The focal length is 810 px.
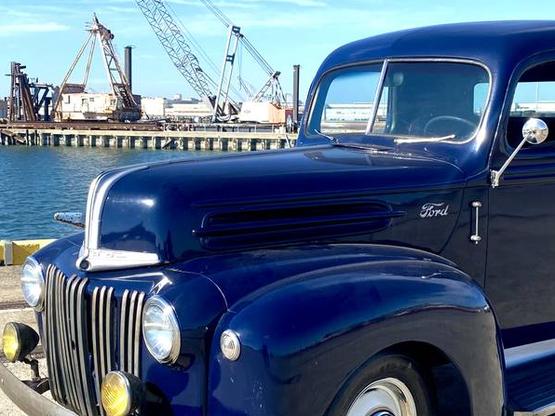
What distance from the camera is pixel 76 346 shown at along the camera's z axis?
11.3ft

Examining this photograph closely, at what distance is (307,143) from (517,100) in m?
1.27

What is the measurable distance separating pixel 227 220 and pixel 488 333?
1.22 meters

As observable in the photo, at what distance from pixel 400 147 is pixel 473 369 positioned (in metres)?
1.27

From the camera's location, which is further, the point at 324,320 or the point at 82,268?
the point at 82,268

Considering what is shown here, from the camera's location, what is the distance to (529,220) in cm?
405

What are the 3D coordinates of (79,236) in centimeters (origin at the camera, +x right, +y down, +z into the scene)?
(-96, 14, 404)

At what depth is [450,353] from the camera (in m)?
3.28

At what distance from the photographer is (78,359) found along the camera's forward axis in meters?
3.43

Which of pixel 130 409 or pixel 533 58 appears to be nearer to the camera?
pixel 130 409

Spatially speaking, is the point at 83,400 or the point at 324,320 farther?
the point at 83,400

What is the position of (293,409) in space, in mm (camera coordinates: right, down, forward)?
(57, 703, 2818)

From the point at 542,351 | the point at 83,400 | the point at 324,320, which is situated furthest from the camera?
the point at 542,351

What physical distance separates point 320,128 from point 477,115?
1.15 m

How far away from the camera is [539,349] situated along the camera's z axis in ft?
13.7

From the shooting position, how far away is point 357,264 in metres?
3.23

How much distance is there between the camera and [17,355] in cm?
389

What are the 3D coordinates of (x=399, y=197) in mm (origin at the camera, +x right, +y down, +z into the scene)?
(559, -47, 3678)

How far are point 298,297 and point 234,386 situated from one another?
39 centimetres

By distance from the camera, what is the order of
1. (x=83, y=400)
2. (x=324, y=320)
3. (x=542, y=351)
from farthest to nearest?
1. (x=542, y=351)
2. (x=83, y=400)
3. (x=324, y=320)

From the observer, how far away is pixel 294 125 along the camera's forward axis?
18.5ft

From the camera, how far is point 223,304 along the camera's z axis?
9.67ft

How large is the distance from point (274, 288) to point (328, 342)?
0.28 metres
